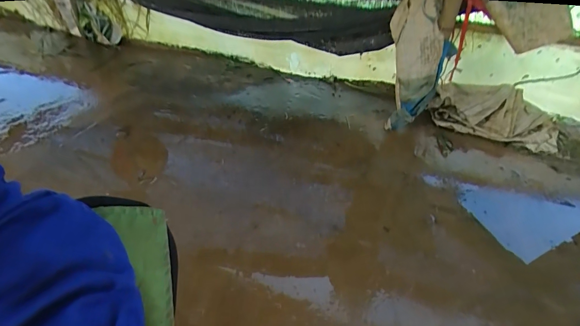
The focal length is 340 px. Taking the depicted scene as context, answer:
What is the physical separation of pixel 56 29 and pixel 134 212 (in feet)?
5.98

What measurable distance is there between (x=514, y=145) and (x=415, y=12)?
53.2 cm

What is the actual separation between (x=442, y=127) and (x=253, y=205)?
693 mm

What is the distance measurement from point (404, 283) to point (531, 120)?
2.528 ft

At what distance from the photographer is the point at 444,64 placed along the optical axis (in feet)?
3.56

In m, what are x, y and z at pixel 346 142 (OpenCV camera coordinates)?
(0.192, -0.069, 1.170)

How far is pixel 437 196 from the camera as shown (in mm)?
1067

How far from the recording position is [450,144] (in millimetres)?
1115

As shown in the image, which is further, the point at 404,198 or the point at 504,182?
the point at 404,198

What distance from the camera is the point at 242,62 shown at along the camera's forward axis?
1.51m

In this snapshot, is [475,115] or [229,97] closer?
[475,115]

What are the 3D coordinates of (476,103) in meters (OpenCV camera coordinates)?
(0.611, -0.196, 1.131)

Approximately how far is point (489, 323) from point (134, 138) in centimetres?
110.9

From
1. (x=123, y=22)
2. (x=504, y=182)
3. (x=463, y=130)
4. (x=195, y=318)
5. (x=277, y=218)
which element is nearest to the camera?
(x=195, y=318)

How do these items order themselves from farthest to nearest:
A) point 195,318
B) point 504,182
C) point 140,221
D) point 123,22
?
point 123,22
point 504,182
point 195,318
point 140,221

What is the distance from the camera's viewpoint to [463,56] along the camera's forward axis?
1.13 meters

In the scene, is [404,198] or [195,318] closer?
[195,318]

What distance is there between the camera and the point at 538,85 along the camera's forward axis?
44.66 inches

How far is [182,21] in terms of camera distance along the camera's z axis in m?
1.30

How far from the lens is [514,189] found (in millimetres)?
1005

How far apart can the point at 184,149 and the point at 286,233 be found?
0.58 meters

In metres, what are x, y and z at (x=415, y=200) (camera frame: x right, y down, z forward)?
(0.409, 0.122, 1.122)

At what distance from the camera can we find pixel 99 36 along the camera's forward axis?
155.4 centimetres
